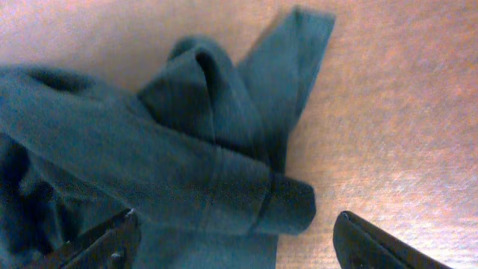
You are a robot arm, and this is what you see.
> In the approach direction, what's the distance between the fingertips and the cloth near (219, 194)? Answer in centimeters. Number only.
3.9
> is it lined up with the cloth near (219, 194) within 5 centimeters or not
yep
